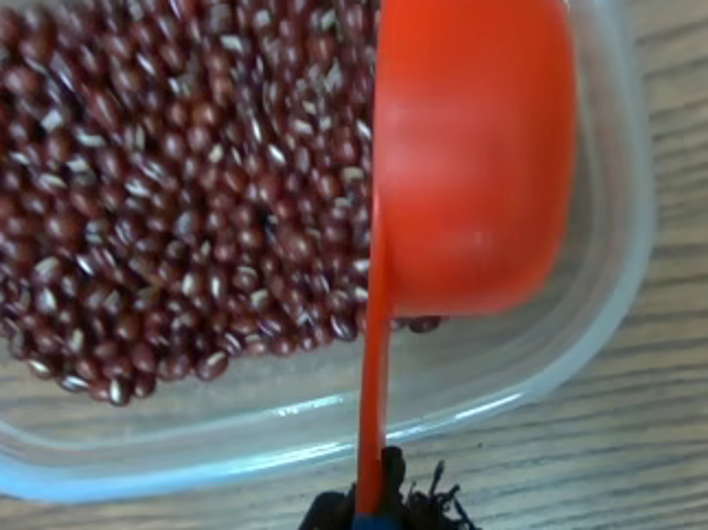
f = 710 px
What's the depth to pixel (x=51, y=136)? Report lengths in centimetres. Number only.
16.2
Tell me which of pixel (x=147, y=358) and pixel (x=597, y=447) is more distant from the lens.
pixel (x=597, y=447)
What's the z-distance of pixel (x=99, y=55) from the camera? Report lengths in centimetres. Number only.
16.0
Now find how far pixel (x=147, y=358) is from pixel (x=597, y=447). Report lengths in centimetres. Number only.
13.1
Pixel (x=286, y=29) — depth? Report lengths in centimetres. Number only.
15.6
quick check: pixel (x=590, y=320) or pixel (x=23, y=42) closer to cam?
pixel (x=23, y=42)
Find the real distance, not the image one, between pixel (x=286, y=29) and pixel (x=51, y=136). Report lengths in centimetres. Number only.
5.7
